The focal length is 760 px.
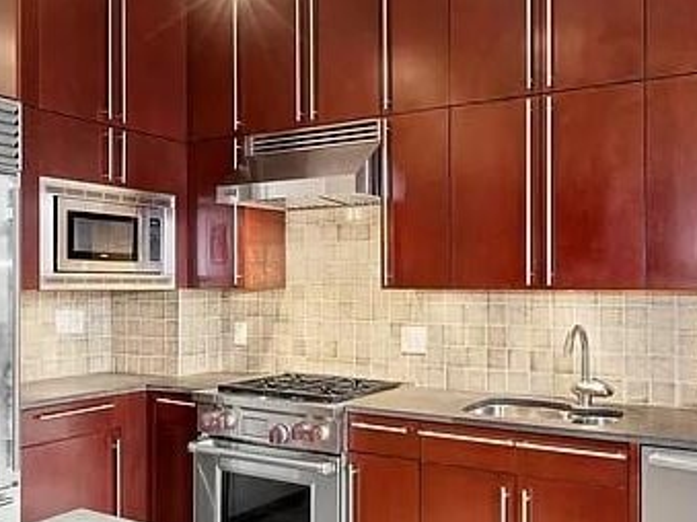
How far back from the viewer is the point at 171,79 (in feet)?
12.5

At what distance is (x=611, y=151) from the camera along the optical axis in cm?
276

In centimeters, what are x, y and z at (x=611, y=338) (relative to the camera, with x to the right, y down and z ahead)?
(108, 32, 308)

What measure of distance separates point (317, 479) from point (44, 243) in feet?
4.93

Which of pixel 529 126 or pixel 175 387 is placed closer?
pixel 529 126

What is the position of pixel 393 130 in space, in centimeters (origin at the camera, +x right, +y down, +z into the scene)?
(19, -56, 325)

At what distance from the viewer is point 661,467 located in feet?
7.79

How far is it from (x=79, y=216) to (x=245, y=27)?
1203 millimetres

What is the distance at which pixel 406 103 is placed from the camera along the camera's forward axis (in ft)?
10.5

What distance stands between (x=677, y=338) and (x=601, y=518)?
2.79 ft

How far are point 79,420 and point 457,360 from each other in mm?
1677

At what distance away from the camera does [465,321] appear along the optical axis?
344cm

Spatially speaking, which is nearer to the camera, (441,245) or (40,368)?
(441,245)

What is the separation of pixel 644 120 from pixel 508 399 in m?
1.25

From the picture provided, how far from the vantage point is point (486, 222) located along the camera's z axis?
303cm

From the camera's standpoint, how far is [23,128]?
3125 millimetres

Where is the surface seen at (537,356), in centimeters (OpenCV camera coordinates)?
(81, 41, 324)

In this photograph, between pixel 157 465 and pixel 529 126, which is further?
pixel 157 465

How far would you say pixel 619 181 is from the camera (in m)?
2.74

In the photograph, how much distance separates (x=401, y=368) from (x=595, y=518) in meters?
1.30

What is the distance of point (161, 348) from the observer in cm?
395
